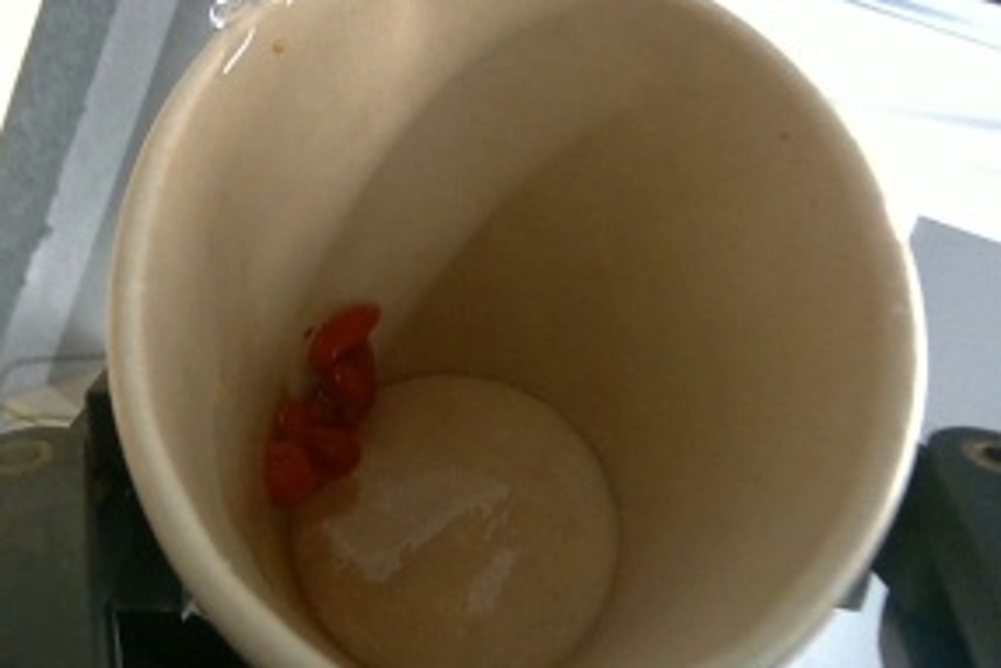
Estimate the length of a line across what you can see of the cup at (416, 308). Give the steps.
Actual size ≈ 7.5 cm
Edges: (109, 311), (918, 305)
Size in the image = √((918 - 109)² + (311 - 305)²) = 809 px
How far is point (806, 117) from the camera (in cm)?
8.4
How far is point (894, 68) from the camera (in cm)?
133.4
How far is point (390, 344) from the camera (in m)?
0.17
